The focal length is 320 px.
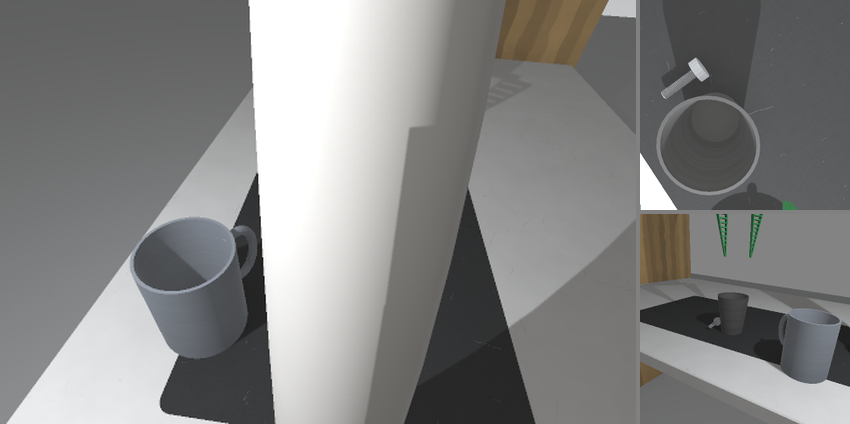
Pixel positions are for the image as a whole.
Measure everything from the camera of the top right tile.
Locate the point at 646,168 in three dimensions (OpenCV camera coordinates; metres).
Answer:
(-0.113, 0.073, 0.360)

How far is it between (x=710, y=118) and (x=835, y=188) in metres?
0.167

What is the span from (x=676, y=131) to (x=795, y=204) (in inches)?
6.86

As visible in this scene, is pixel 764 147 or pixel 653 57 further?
pixel 764 147

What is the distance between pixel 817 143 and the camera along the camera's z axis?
14.23 inches

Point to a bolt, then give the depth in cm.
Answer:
[687,77], 32.6 cm

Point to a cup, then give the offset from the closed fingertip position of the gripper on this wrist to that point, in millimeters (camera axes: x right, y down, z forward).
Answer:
(708, 144), offset (-23, -7, 185)

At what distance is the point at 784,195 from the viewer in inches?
14.64

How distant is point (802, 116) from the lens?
1.165ft

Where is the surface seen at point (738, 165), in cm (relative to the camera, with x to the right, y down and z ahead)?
(-0.6, 5.4, 28.2)

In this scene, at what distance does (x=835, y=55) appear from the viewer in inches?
13.53

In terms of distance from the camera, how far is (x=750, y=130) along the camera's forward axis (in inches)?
10.59

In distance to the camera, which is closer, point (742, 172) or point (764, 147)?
point (742, 172)

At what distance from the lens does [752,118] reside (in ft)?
1.160

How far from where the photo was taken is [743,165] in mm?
274

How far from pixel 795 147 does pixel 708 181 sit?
12.7cm

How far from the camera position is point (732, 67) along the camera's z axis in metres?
0.342

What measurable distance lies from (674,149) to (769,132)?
118 millimetres
